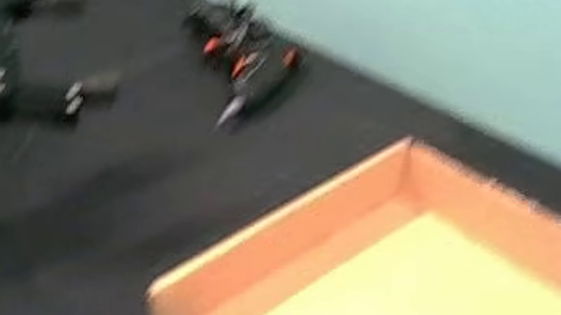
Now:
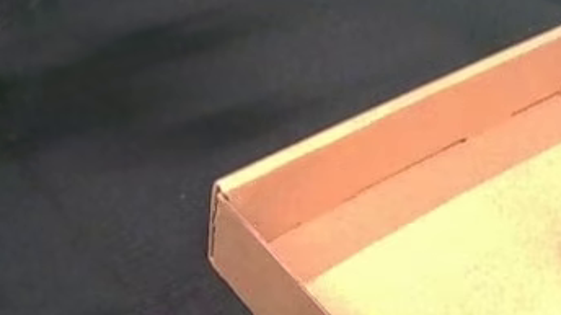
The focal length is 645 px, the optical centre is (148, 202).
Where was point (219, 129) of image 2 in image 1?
[157, 244]
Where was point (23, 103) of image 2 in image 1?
[16, 238]
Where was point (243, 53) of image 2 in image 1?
[172, 184]
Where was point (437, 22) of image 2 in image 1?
[312, 147]
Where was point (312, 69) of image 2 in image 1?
[222, 192]
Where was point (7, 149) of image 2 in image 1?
[8, 273]
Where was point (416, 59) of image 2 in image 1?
[297, 178]
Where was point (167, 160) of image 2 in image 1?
[121, 271]
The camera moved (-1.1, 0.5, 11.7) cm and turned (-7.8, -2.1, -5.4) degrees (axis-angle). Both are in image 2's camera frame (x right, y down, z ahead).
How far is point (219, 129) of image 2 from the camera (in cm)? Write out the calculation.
In image 1: (157, 244)
Lens distortion: small
Corrected for the turn = (157, 244) rotated by (7.8, 2.1, 5.4) degrees = (181, 158)
Parallax in x = 181 − 219 = -38 px
Pixels from centre = 181 − 148 = 33 px
Depth = (focal length × move right − pixels from centre × move ahead) / parallax = (645 × (-1.1) − 33 × 11.7) / (-38) = (-709.5 − 386.1) / (-38) = -1095.6 / (-38) = 28.8 cm
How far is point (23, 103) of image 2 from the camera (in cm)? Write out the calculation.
In image 1: (16, 238)
Lens distortion: small
Corrected for the turn = (16, 238) rotated by (7.8, 2.1, 5.4) degrees = (41, 139)
Parallax in y = 139 − 103 = 36 px
Pixels from centre = 139 − 202 = -63 px
Depth = (focal length × move down − pixels from centre × move ahead) / parallax = (645 × 0.5 − (-63) × 11.7) / 36 = (322.5 − (-737.1)) / 36 = 1059.6 / 36 = 29.4 cm
